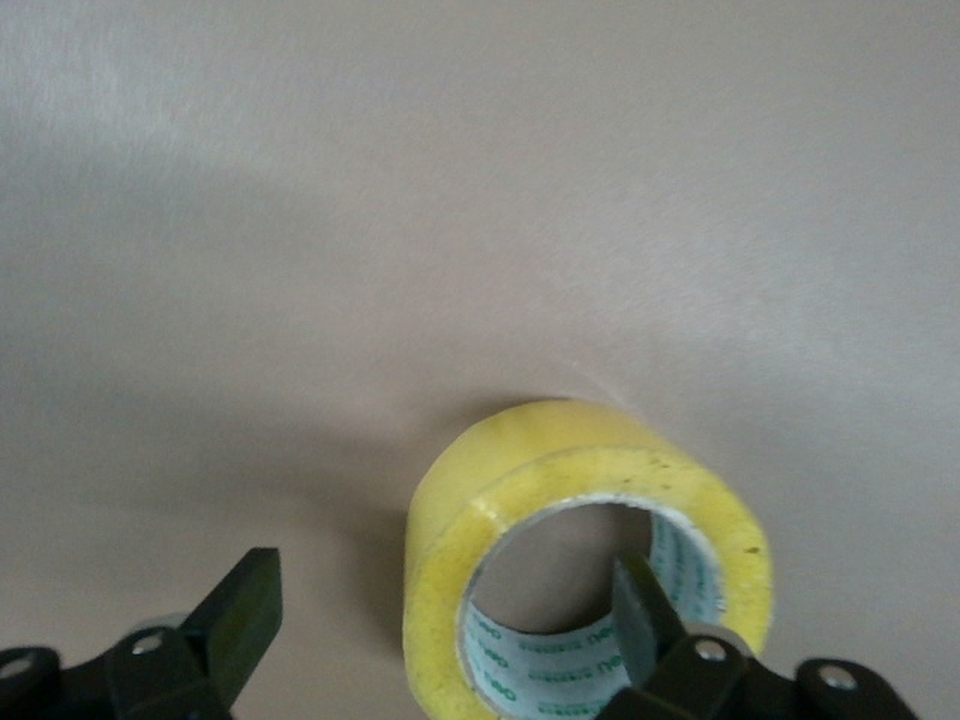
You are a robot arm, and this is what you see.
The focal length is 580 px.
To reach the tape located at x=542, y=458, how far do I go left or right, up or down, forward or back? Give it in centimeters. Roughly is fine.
right by 3, up by 4, back by 1

